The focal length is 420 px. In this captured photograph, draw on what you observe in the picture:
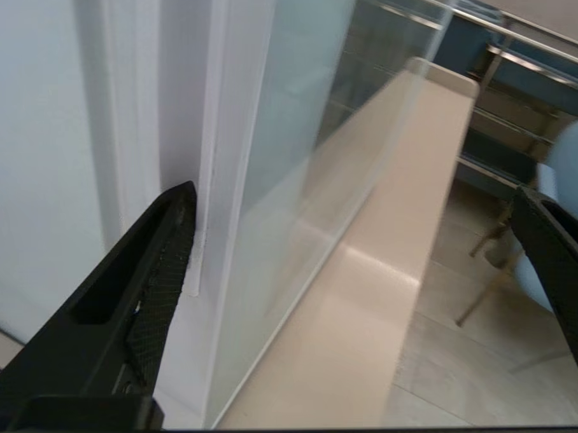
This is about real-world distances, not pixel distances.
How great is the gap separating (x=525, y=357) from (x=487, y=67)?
1.316 m

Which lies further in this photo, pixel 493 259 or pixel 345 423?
pixel 493 259

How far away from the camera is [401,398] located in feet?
4.692

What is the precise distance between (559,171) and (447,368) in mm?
910

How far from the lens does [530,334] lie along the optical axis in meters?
1.798

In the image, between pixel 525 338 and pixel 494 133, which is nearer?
pixel 525 338

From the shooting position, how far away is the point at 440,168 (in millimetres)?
607

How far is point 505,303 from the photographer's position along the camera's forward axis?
74.45 inches

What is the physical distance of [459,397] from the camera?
1495 mm

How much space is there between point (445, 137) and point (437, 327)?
1237mm

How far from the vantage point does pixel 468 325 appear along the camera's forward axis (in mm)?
1747

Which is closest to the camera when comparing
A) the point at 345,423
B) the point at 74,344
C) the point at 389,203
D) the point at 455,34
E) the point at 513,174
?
the point at 74,344

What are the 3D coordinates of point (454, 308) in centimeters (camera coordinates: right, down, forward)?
(73.8, 41.1, 179.7)

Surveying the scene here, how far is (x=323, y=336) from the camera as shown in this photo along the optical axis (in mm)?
357

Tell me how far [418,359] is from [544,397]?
1.826ft

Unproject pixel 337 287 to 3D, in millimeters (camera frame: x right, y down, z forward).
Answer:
(47, 69, 399)

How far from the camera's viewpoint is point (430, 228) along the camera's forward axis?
0.496 meters

